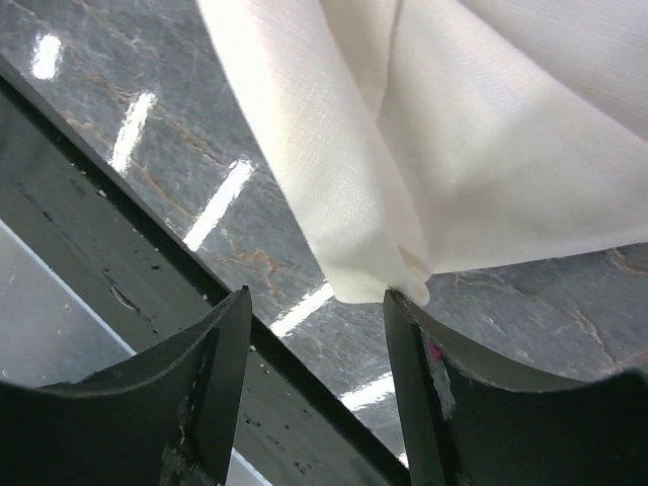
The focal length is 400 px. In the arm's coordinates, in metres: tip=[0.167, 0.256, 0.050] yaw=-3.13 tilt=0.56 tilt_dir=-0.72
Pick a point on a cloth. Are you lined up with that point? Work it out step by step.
Cloth: pixel (456, 152)
Where the gripper would land: (335, 276)
Gap right in the picture ≈ 0.039 m
Gap up in the picture ≈ 0.055 m
Picture right, in the arm's axes = (cos(yaw), sin(yaw)) = (cos(-3.13), sin(-3.13)) = (-1.000, -0.012)
Picture up, in the arm's axes = (-sin(yaw), cos(yaw)) = (0.012, -1.000)
Move = gap right * picture right + gap up * picture up = 0.039 * (-1.000, -0.012) + 0.055 * (0.012, -1.000) = (-0.038, -0.055) m
Goal = tip + move = (0.167, 0.256) + (-0.038, -0.055) = (0.129, 0.201) m
Distance to move = sqrt((-0.038)^2 + (-0.055)^2) = 0.067 m
Lined up (within 0.02 m)? 0.067 >= 0.02, so no
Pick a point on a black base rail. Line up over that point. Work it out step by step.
Black base rail: pixel (101, 253)
Where the gripper would land: (335, 276)
Gap right in the picture ≈ -0.186 m
Gap up in the picture ≈ -0.047 m, after correcting for the viewing angle (in raw pixels, the point is above the landing spot)
Picture right, in the arm's axes = (cos(yaw), sin(yaw)) = (cos(-3.13), sin(-3.13)) = (-1.000, -0.012)
Picture up, in the arm's axes = (-sin(yaw), cos(yaw)) = (0.012, -1.000)
Move = gap right * picture right + gap up * picture up = -0.186 * (-1.000, -0.012) + (-0.047) * (0.012, -1.000) = (0.185, 0.049) m
Goal = tip + move = (0.167, 0.256) + (0.185, 0.049) = (0.352, 0.305) m
Distance to move = sqrt(0.185^2 + 0.049^2) = 0.191 m
Lined up already (within 0.02 m)? 0.191 >= 0.02, so no
